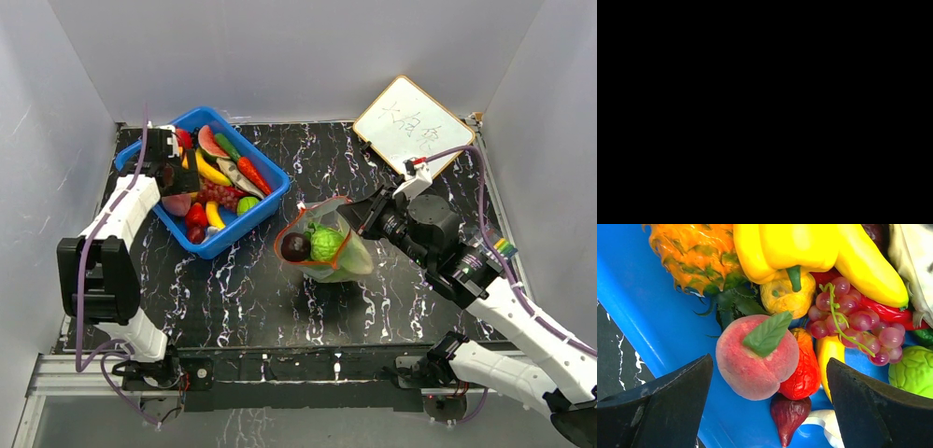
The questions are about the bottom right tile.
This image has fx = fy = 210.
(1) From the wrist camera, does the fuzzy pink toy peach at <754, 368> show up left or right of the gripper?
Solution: Left.
